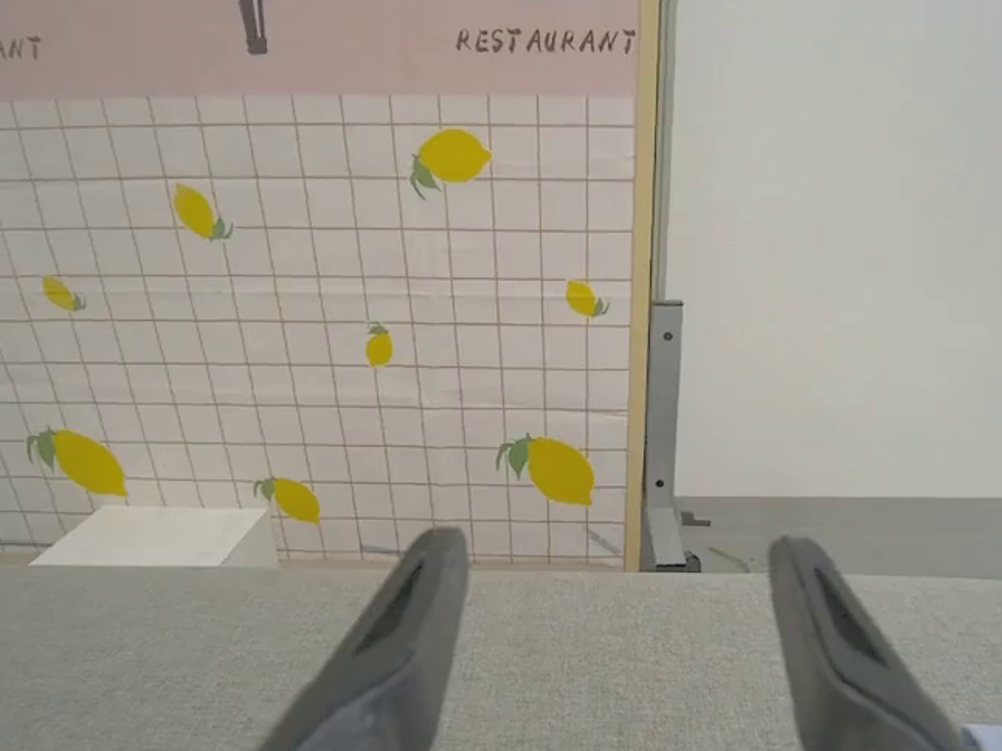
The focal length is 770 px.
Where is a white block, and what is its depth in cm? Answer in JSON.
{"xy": [131, 534], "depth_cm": 92.9}
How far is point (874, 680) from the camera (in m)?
0.081
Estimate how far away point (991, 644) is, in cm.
38.9
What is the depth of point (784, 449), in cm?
113.1
